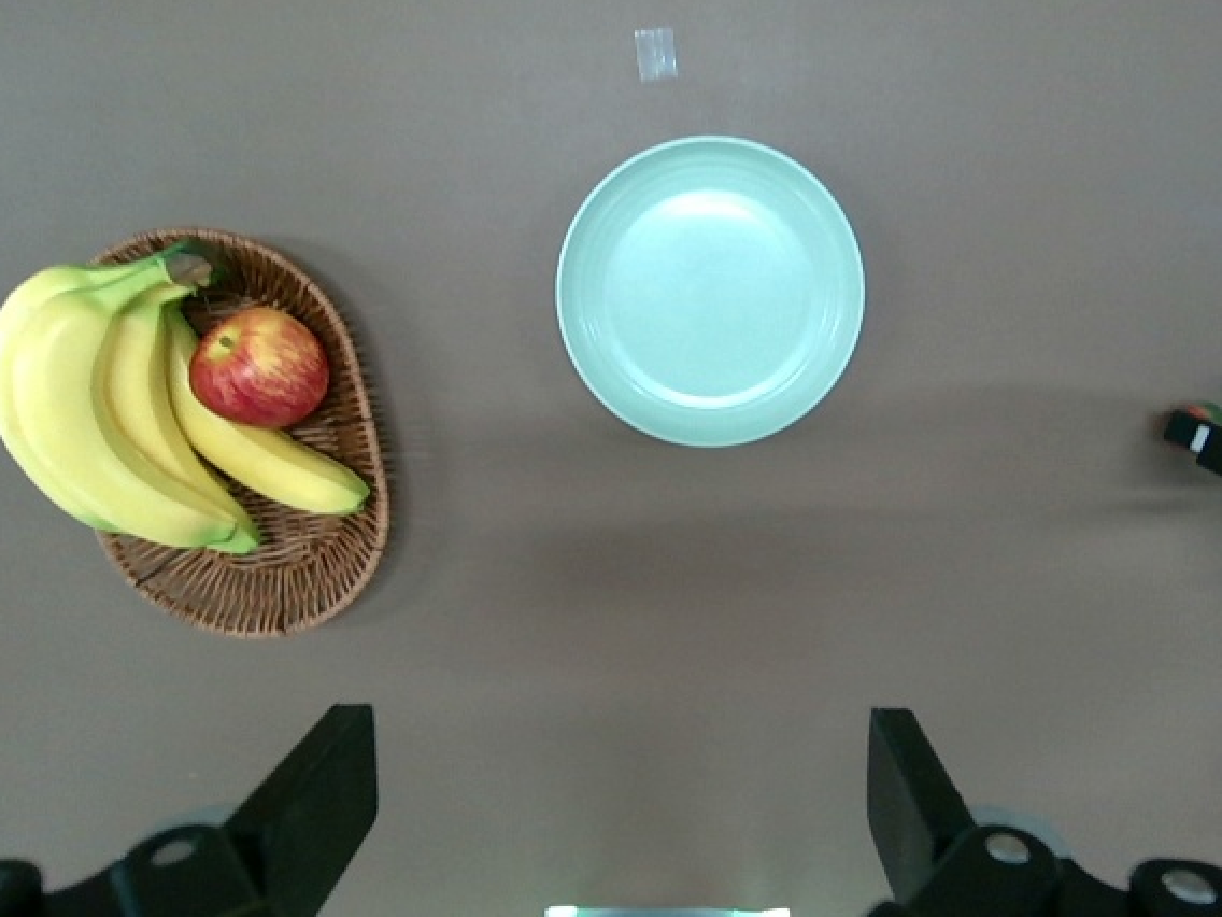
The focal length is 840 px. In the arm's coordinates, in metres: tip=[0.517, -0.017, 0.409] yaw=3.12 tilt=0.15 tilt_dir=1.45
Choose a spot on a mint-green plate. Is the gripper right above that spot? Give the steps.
Mint-green plate: pixel (711, 265)
Spot straight below the gripper: (670, 362)
Error right in the image: about 0.028 m
Error up in the image: about 0.063 m
Image right, in the arm's axes = (cos(yaw), sin(yaw)) = (cos(3.12), sin(3.12)) = (-1.000, 0.022)
Image up, in the arm's axes = (-sin(yaw), cos(yaw)) = (-0.022, -1.000)
Move = error right * image right + error up * image up = 0.028 * (-1.000, 0.022) + 0.063 * (-0.022, -1.000) = (-0.029, -0.062) m
Goal = tip + move = (0.517, -0.017) + (-0.029, -0.062) = (0.488, -0.079) m
Length of the move = sqrt((-0.029)^2 + (-0.062)^2) = 0.068 m
Lined up (within 0.02 m)? 0.068 >= 0.02, so no
